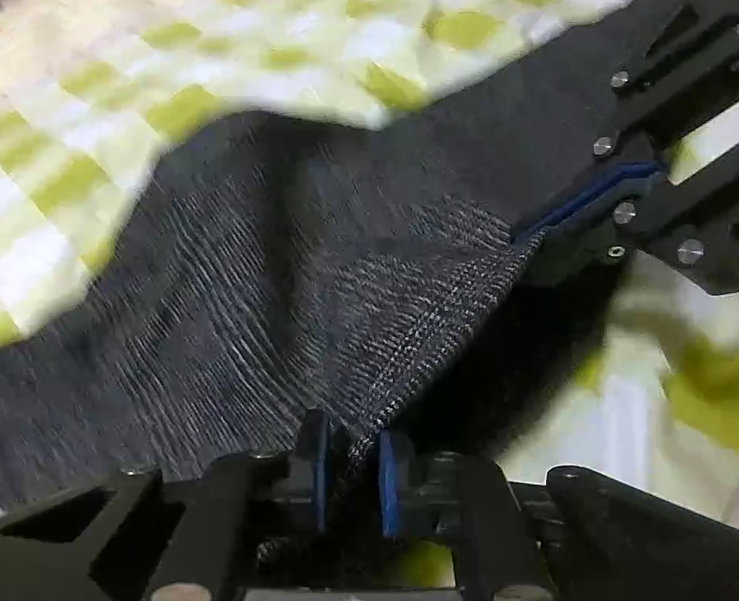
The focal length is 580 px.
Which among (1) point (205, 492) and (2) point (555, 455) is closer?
(1) point (205, 492)

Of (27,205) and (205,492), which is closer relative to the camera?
(205,492)

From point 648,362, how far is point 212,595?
0.20 metres

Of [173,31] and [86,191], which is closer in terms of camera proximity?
[86,191]

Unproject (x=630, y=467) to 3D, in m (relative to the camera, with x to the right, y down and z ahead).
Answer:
(0.092, 0.059, 0.185)

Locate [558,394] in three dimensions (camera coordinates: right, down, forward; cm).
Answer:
(7.1, 3.5, 21.1)

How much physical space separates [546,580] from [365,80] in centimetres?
39.3

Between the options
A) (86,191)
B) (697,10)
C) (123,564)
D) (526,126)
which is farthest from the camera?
(86,191)

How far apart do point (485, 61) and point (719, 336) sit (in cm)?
28.2

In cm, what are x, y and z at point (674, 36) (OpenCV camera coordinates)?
(11.2, -9.5, 17.5)

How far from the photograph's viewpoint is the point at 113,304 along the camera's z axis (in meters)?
0.23

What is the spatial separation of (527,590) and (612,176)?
150mm

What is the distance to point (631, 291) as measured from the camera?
0.23m

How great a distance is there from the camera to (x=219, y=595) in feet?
0.20

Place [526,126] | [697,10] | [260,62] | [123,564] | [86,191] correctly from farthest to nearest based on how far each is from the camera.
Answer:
1. [260,62]
2. [86,191]
3. [526,126]
4. [697,10]
5. [123,564]

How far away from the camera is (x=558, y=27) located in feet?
1.40

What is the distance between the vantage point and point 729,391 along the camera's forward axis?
196mm

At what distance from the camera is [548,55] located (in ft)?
1.24

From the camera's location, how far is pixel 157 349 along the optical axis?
214mm

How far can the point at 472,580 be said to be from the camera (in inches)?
2.64

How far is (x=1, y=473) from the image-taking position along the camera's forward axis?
0.601 feet

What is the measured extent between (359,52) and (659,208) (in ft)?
1.13

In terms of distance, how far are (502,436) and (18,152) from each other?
1.485 feet
